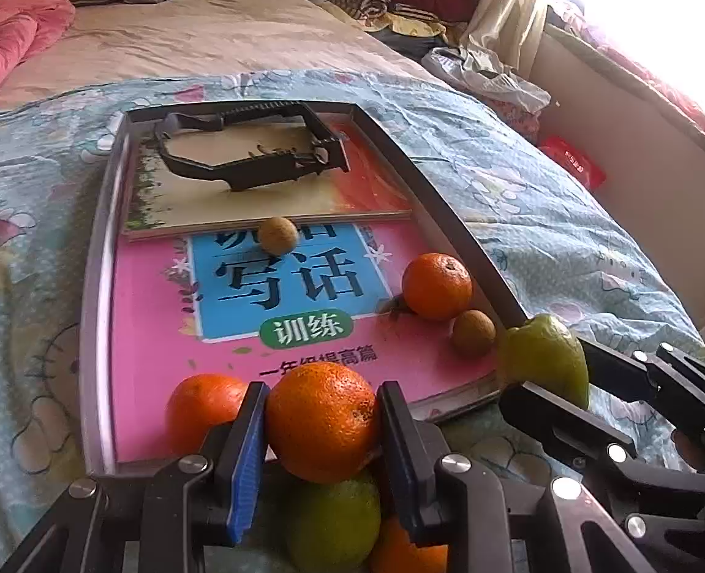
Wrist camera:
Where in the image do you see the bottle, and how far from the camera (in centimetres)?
can't see any bottle

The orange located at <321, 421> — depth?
approx. 10.0 cm

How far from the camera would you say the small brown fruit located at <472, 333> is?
approx. 20.0 cm

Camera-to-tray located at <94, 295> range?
approx. 15.5 cm

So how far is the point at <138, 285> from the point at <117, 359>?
approx. 4.9 cm

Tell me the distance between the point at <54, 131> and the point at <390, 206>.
approx. 34.6 cm

